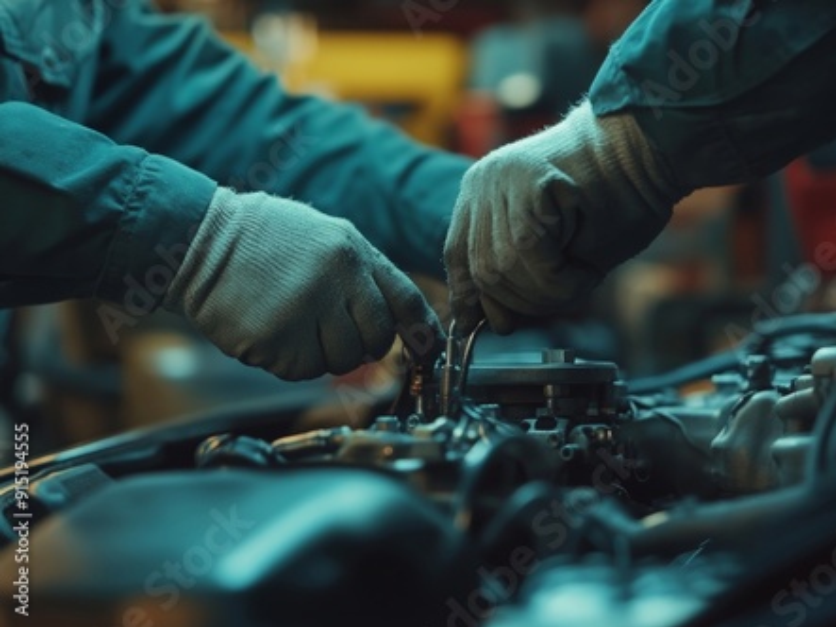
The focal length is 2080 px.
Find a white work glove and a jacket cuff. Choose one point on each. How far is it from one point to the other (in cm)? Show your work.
White work glove: pixel (295, 289), depth ≈ 132.1 cm
Jacket cuff: pixel (153, 233), depth ≈ 136.3 cm
Difference in the image plane ≈ 10.3 cm
Depth difference = 136.3 − 132.1 = 4.2 cm
Distance = √(difference in the image plane² + depth difference²) = √(10.3² + 4.2²) = 11.1 cm
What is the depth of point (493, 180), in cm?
133.9
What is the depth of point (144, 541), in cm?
103.4
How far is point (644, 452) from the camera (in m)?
1.310
